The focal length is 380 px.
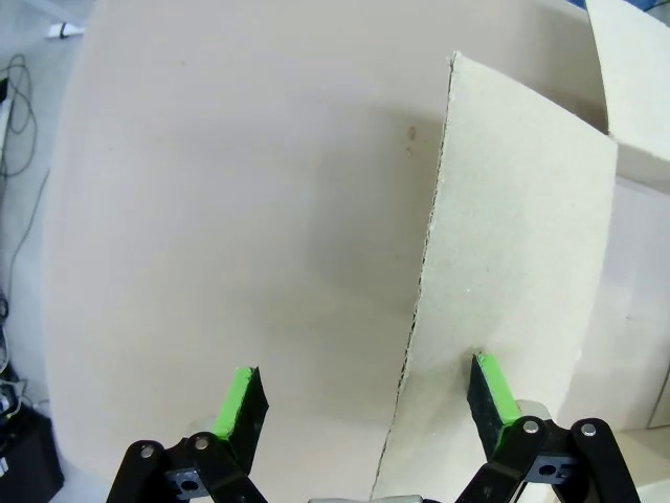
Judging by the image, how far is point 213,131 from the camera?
0.276m

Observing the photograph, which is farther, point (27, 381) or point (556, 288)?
point (27, 381)

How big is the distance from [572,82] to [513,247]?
21.8cm

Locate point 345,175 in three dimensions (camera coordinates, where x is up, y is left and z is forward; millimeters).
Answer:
(60, -8, 275)

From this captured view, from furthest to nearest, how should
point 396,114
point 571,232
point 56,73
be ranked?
1. point 56,73
2. point 396,114
3. point 571,232

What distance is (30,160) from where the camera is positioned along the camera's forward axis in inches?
39.29

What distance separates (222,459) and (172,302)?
233 millimetres

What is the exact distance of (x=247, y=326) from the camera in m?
0.296

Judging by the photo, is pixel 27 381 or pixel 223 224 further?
pixel 27 381

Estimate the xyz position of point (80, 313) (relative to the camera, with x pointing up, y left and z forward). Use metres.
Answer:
(-0.054, 0.245, 0.305)

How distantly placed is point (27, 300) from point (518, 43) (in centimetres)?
155.7

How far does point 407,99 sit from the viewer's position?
0.868 feet

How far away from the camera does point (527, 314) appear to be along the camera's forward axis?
0.155m

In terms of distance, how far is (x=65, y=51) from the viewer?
0.935m

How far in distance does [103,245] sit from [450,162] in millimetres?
296

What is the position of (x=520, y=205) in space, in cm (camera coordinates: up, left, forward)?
(2.2, -7.8, 14.7)

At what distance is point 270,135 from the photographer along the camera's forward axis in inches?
10.79

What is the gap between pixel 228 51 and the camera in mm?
266

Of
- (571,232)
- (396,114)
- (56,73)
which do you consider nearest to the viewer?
(571,232)

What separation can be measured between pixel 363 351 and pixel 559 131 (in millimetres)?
213

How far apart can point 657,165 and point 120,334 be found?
0.452 meters

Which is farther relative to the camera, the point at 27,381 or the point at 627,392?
the point at 27,381

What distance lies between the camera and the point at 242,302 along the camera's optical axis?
0.293 metres
